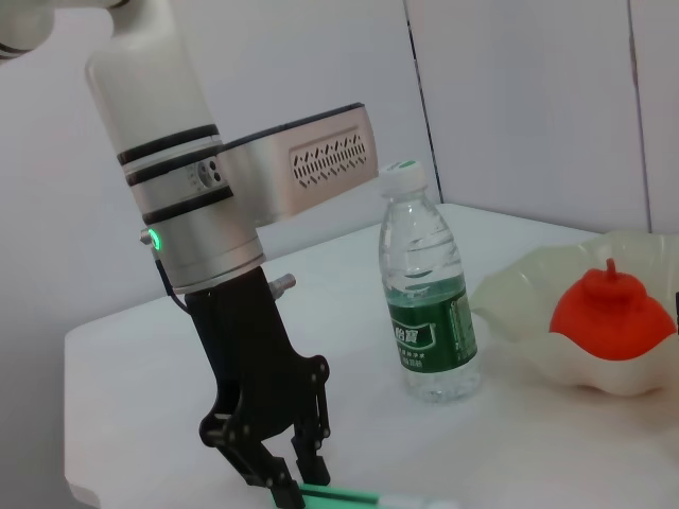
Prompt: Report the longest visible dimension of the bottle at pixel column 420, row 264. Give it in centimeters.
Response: Roughly 17.6 cm.

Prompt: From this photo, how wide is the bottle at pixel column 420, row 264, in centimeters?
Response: roughly 5.8 cm

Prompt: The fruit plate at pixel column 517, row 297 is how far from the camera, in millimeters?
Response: Depth: 535 mm.

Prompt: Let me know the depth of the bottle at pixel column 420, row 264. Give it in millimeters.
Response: About 446 mm.

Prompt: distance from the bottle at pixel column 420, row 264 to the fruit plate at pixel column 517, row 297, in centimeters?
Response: About 13.0 cm apart.

